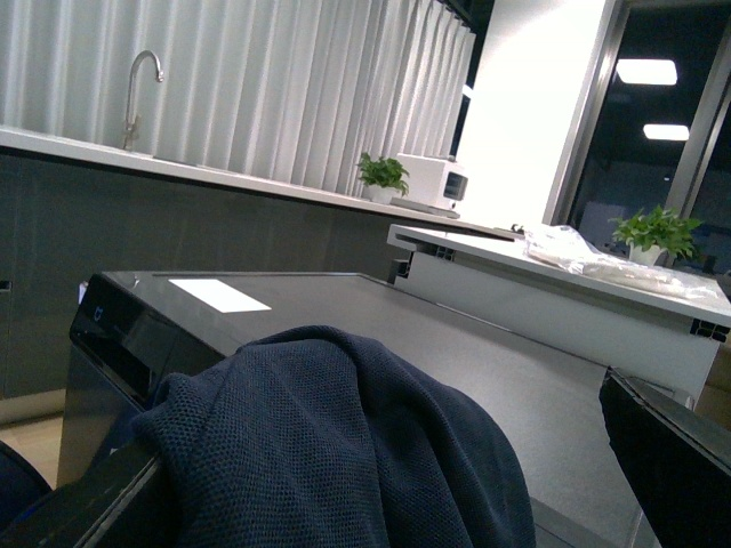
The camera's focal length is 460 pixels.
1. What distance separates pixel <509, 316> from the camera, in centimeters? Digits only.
83.4
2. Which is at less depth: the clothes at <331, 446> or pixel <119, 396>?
clothes at <331, 446>
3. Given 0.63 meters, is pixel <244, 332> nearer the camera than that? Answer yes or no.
Yes.
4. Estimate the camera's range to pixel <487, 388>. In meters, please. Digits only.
0.498
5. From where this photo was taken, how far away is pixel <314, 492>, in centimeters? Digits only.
8.2
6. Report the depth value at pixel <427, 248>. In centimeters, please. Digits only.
94.0
